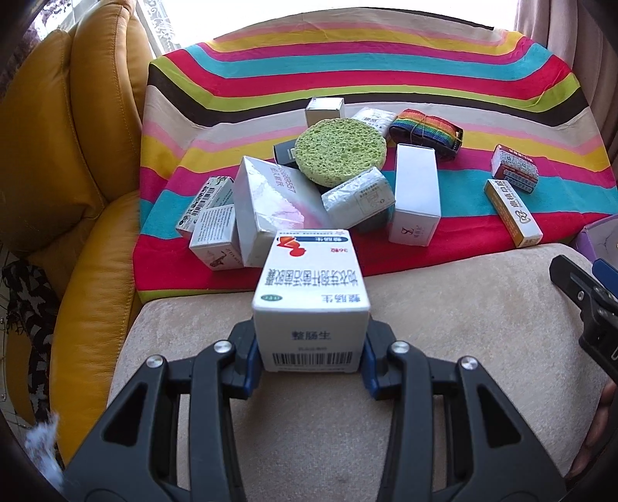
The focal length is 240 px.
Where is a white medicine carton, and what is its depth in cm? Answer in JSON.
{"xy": [312, 306], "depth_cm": 7.6}
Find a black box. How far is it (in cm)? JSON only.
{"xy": [284, 150], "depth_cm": 21.7}
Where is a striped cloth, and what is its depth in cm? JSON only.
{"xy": [222, 100], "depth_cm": 37.7}
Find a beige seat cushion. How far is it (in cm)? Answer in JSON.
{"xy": [309, 412], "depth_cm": 8.9}
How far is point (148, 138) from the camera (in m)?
0.248
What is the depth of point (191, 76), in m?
0.323
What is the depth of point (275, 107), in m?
0.359
